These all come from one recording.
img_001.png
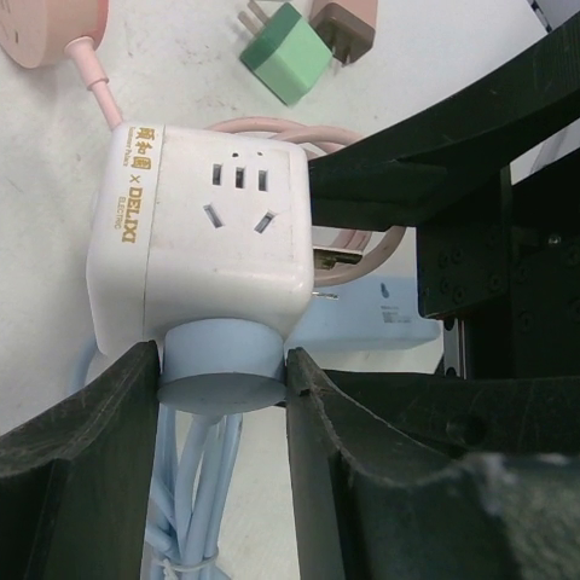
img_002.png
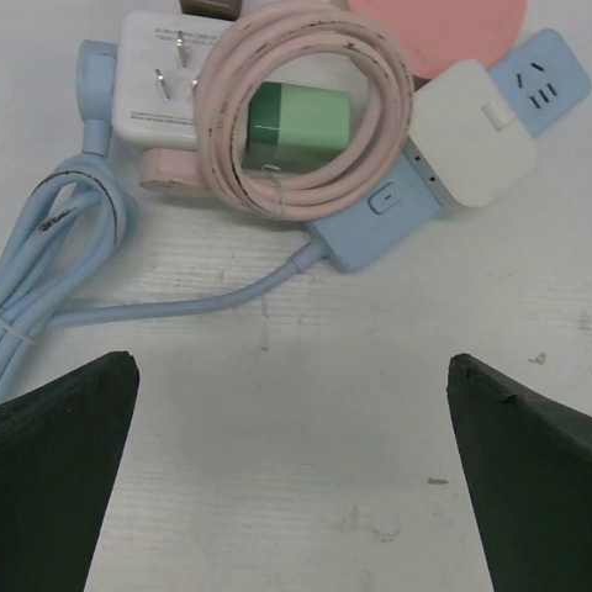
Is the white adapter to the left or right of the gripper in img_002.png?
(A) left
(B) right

(B)

